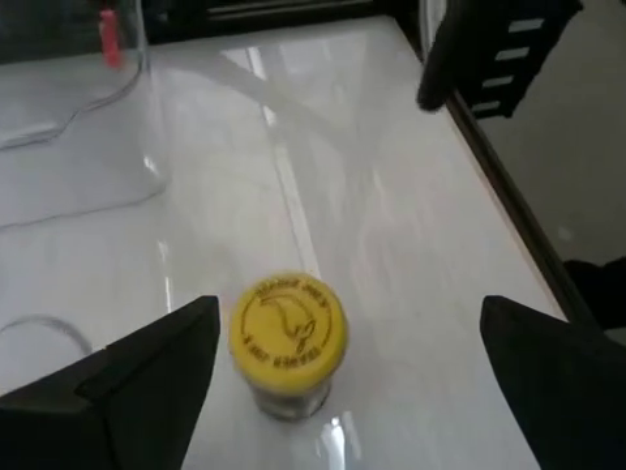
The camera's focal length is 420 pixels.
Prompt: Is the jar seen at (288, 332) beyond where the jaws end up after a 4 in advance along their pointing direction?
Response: No.

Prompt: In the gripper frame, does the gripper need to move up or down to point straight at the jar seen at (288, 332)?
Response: Down.

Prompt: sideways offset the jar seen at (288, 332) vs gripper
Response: 2.0 cm left.

